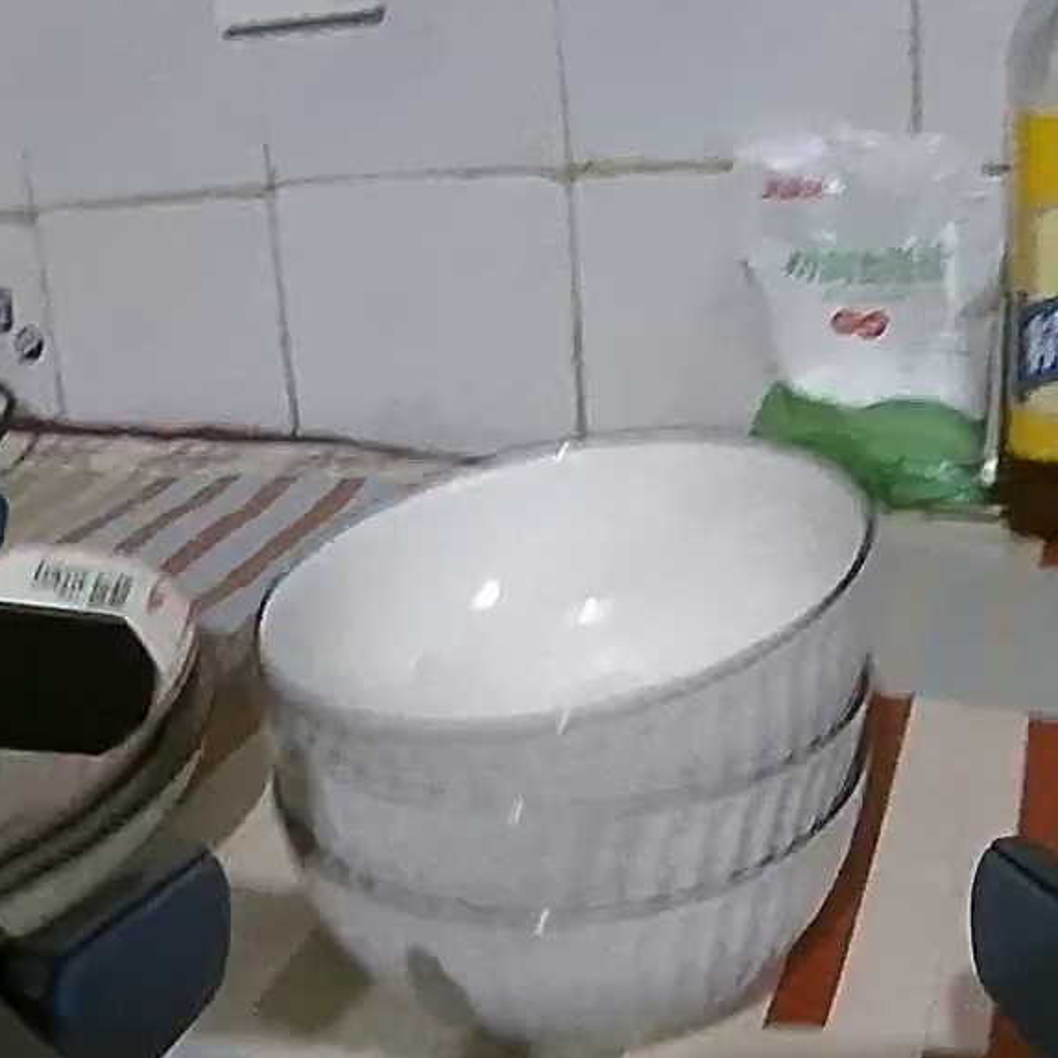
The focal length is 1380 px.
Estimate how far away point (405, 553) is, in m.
0.297
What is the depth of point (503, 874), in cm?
21.9
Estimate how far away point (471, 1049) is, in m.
0.275
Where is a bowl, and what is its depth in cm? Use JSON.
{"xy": [599, 617], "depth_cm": 30.6}
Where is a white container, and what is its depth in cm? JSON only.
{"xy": [538, 852], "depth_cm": 21.7}
